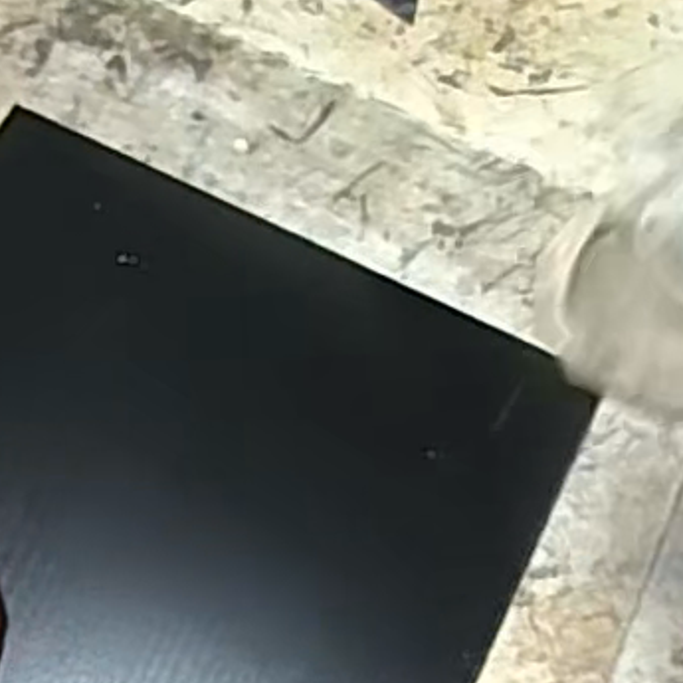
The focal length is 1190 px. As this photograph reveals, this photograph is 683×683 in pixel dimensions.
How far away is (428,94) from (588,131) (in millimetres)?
66

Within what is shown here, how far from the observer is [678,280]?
384 mm

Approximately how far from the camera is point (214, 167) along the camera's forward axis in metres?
0.45

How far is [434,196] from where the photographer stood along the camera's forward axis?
443mm

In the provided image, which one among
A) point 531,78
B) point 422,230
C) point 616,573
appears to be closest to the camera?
point 616,573

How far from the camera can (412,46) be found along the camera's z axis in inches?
19.03

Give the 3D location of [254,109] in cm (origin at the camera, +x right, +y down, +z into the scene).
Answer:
(-3.3, -8.9, 45.4)

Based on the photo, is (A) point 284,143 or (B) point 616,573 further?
(A) point 284,143

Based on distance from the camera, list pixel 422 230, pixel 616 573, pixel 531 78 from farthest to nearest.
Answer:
pixel 531 78
pixel 422 230
pixel 616 573

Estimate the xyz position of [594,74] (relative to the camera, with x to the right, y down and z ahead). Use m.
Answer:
(0.103, -0.109, 0.483)

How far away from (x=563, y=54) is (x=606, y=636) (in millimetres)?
235

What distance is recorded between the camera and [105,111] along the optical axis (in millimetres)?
452

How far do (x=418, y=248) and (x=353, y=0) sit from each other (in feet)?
0.40

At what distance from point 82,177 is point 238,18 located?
0.10 metres

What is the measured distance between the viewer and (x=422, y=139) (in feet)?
1.49

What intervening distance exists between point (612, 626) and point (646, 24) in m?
0.25

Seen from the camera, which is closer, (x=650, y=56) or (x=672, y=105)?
(x=672, y=105)

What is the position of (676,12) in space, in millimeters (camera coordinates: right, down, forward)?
(139, -137, 496)

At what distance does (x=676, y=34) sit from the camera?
49.1cm

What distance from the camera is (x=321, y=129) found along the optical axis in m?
0.45

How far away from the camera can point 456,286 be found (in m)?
0.43

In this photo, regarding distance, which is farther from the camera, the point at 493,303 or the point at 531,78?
the point at 531,78

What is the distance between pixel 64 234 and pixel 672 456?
0.796ft
